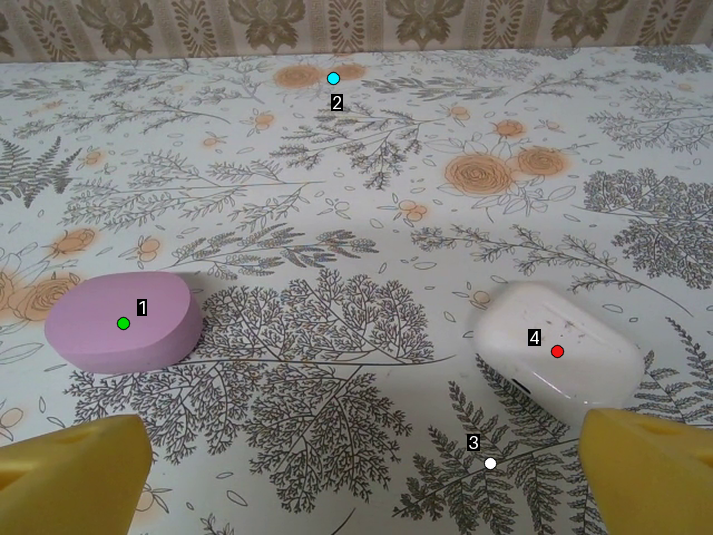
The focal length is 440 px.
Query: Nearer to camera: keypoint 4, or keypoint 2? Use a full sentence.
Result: Weighing keypoint 4 against keypoint 2 for camera distance, the nearer is keypoint 4.
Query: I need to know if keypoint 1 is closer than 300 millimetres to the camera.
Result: yes
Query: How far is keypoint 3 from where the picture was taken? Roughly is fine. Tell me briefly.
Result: From the lens, keypoint 3 is about 156 millimetres away.
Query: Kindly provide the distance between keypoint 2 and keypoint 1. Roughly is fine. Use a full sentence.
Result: Taking depth into account, keypoint 2 and keypoint 1 are 258 millimetres apart.
